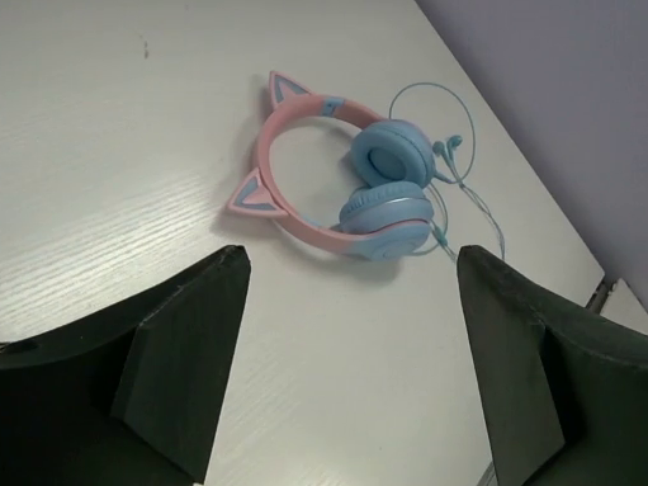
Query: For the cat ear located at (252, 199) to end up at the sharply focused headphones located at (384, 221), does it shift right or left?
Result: right
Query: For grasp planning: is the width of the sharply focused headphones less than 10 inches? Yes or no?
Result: Yes.
